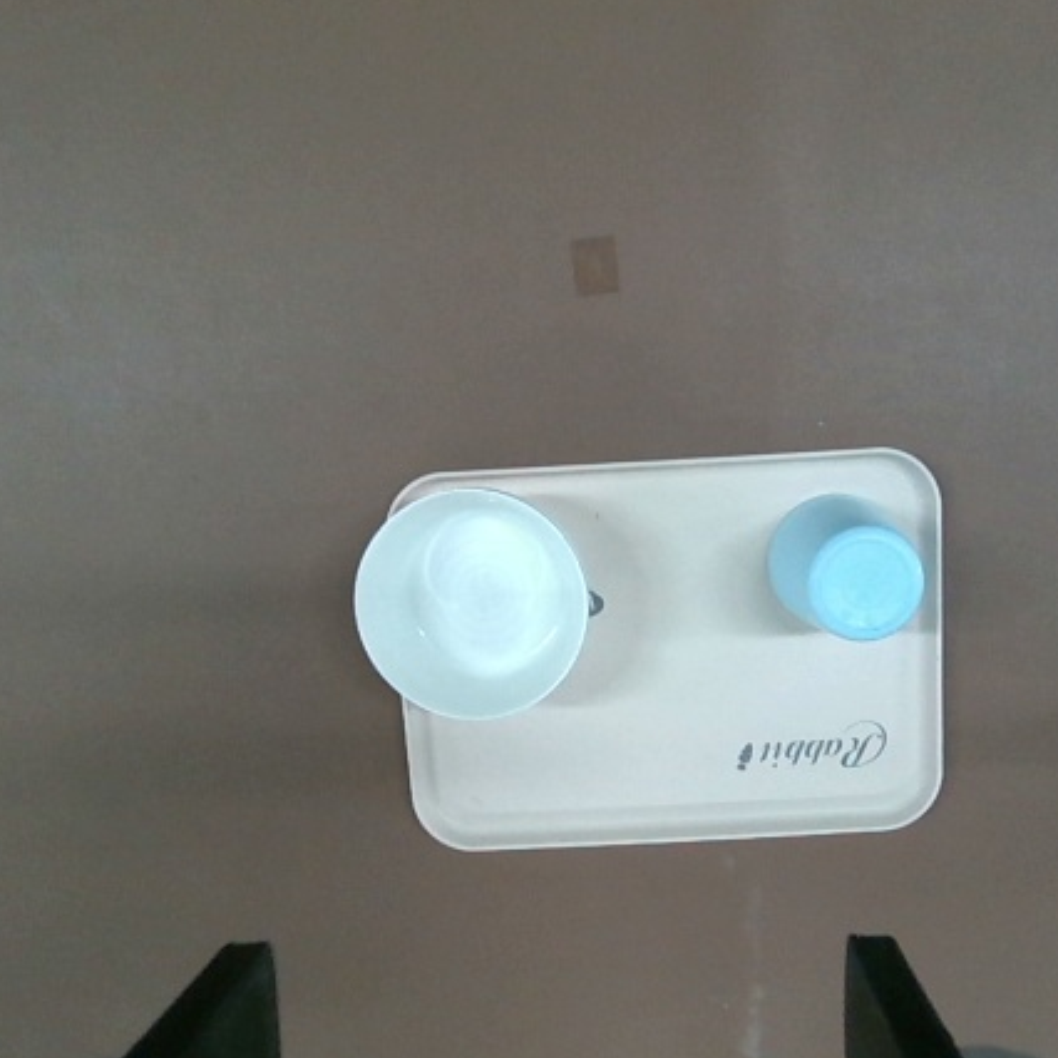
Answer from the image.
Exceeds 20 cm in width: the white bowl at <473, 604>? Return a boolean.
False
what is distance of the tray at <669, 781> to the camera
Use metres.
Estimated at 0.563 m.
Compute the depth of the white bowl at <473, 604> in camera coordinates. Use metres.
The camera is 0.531 m from the white bowl at <473, 604>.
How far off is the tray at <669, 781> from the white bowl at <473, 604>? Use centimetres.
About 15.4 cm apart.
